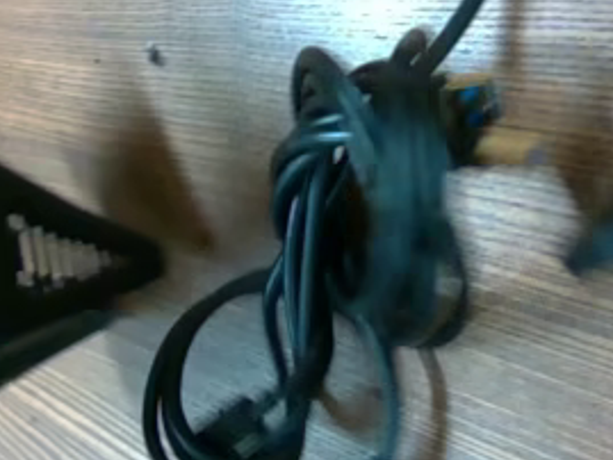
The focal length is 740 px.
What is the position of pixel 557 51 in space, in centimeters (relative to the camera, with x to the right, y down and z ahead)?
(6.8, -4.8, 20.4)

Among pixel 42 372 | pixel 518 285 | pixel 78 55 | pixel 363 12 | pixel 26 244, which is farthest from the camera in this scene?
pixel 42 372

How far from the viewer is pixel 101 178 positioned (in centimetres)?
33.6

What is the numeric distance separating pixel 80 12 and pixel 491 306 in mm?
226

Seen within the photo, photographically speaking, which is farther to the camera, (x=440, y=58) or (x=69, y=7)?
(x=69, y=7)

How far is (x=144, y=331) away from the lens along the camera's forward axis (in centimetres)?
32.8

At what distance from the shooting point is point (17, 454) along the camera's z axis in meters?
0.413

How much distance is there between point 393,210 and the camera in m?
0.176

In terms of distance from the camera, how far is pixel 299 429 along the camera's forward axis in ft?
0.830

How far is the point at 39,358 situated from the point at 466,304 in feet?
0.610

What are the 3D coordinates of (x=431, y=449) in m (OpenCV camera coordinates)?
(0.041, 0.072, 0.239)

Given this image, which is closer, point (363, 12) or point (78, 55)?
point (363, 12)

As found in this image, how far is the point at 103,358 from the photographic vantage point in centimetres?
35.0

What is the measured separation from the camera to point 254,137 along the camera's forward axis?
276 mm

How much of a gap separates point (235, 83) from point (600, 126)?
0.134 meters

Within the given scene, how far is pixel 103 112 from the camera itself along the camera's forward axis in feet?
1.084

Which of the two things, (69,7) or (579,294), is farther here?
(69,7)

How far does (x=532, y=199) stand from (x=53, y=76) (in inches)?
9.46

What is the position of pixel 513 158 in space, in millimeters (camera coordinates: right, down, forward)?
(58, -20, 209)

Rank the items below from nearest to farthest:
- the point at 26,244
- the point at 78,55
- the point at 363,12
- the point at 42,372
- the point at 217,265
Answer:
the point at 363,12 < the point at 26,244 < the point at 217,265 < the point at 78,55 < the point at 42,372

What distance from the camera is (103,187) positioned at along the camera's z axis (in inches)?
13.22

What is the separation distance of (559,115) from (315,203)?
0.073 meters

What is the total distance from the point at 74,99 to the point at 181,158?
0.077 metres
